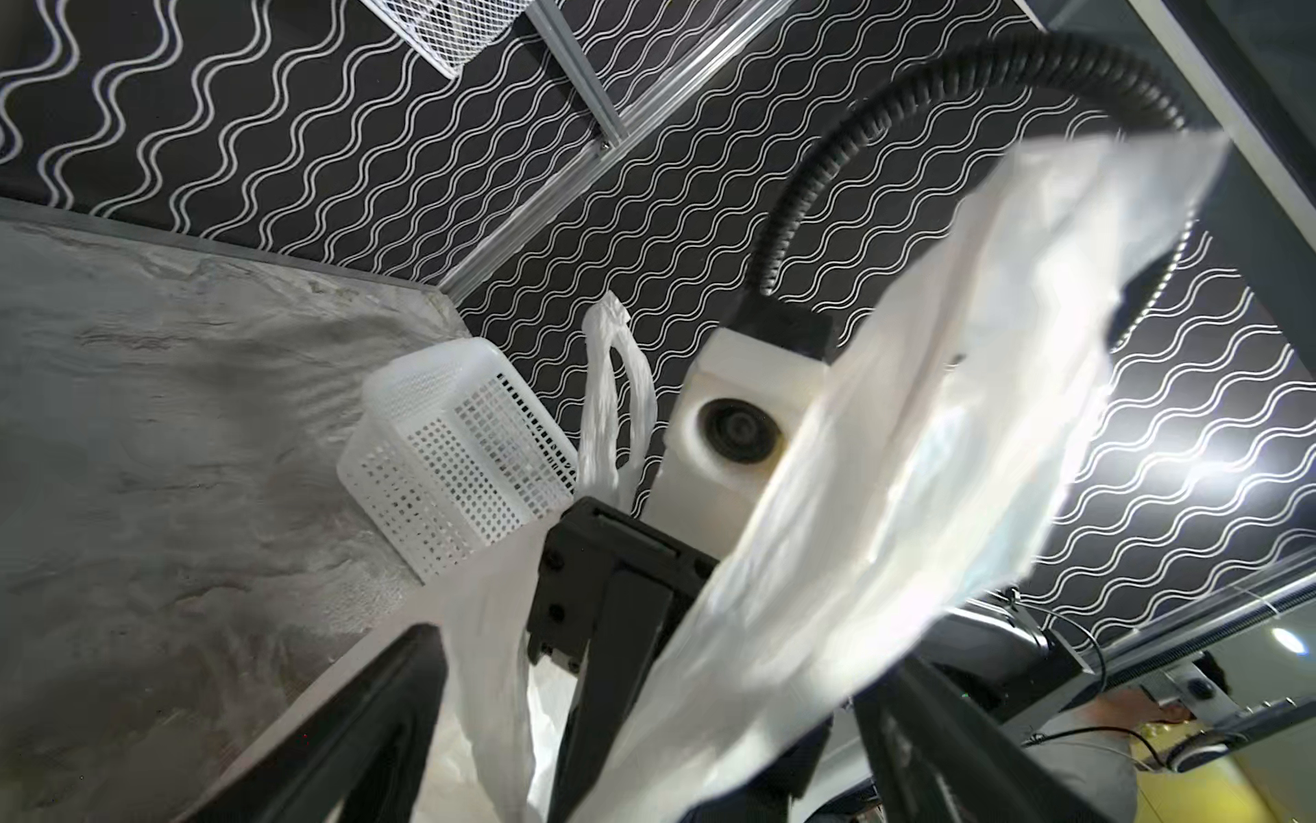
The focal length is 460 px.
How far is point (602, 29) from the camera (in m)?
0.572
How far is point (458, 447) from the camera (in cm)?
59.6
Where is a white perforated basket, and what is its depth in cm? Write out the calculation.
Pixel: (459, 458)
Edges: (369, 515), (532, 392)
Size in pixels = √((532 - 369)² + (515 - 392)²) = 204 px
True size ≈ 24.3 cm
Distance = focal length · true size / size in pixels = 460 · 24.3 / 204 = 54.8 cm
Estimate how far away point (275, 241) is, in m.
0.531
